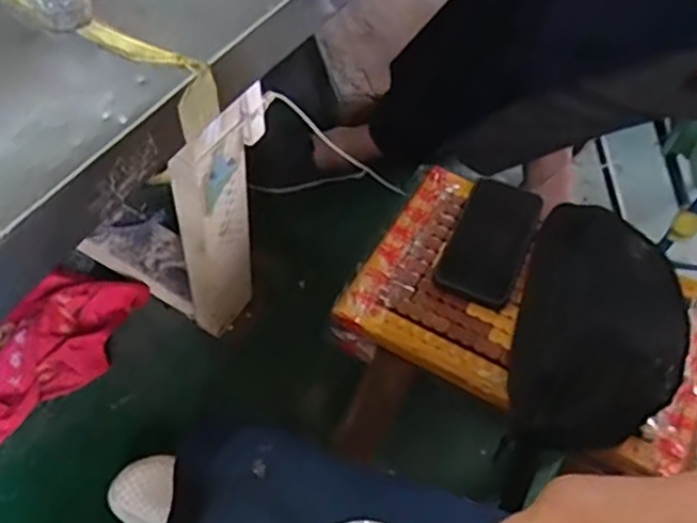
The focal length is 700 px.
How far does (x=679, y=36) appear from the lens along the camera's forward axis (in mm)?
1137

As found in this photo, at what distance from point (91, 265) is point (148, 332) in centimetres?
19.4

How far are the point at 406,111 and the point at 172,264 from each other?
1.562 feet

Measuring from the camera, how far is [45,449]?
41.29 inches

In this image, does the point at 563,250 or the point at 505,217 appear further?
the point at 505,217

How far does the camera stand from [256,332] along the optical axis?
1.252 metres

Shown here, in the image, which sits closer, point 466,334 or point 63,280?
point 466,334

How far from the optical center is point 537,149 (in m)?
1.195

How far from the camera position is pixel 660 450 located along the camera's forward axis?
2.104 ft

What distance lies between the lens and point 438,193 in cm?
81.8

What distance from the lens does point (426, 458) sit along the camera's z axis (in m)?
0.918

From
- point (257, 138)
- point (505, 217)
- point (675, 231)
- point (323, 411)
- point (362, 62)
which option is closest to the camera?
point (505, 217)

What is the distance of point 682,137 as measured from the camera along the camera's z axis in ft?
3.830

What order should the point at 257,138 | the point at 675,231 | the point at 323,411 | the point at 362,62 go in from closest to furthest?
the point at 257,138
the point at 675,231
the point at 323,411
the point at 362,62

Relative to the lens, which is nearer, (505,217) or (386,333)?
(386,333)

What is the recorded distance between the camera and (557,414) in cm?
64.8

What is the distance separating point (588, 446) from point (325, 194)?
2.575 feet

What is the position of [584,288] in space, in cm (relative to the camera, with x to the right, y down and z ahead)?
(21.2, 2.5, 64.3)

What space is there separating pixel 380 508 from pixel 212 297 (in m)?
0.610

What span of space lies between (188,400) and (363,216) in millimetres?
464

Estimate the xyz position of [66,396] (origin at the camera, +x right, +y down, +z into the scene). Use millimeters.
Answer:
(-448, 214, 1097)

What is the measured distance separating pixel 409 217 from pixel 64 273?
748 millimetres

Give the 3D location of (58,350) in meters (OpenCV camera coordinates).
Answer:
(-0.474, 0.145, 1.126)
